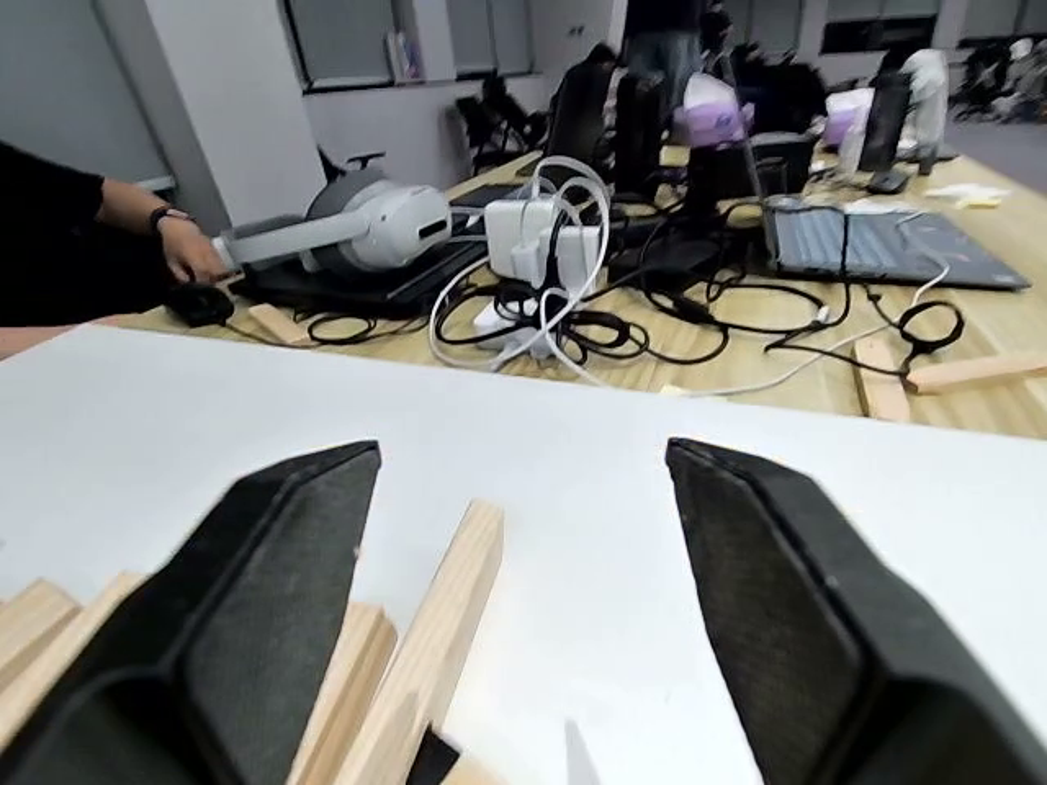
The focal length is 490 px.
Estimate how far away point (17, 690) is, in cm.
19.2
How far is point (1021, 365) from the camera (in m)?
0.37
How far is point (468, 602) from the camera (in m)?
0.21
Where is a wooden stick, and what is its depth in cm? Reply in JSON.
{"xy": [427, 666], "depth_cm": 18.9}
